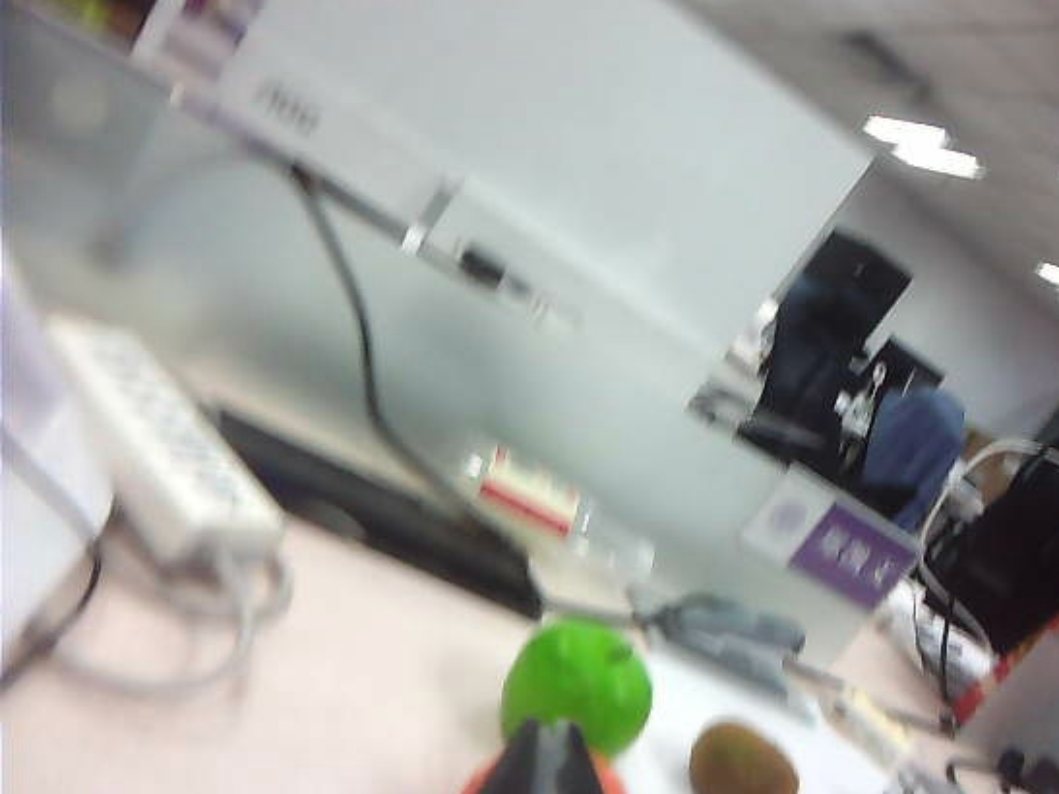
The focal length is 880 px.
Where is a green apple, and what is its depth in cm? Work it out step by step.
Location: (577, 672)
Edges: (509, 673), (651, 697)
Size in pixels = sqrt((651 - 509)^2 + (697 - 673)^2) = 144 px
Physical size ≈ 7.8 cm
Distance from the camera = focal length * physical size / size in pixels = 880 * 7.8 / 144 = 47.7 cm
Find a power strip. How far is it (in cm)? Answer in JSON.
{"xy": [190, 498], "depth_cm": 42.5}
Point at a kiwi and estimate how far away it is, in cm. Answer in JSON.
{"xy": [742, 777], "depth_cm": 53.5}
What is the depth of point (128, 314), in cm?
62.2
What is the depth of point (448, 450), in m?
0.694
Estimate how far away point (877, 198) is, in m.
7.015
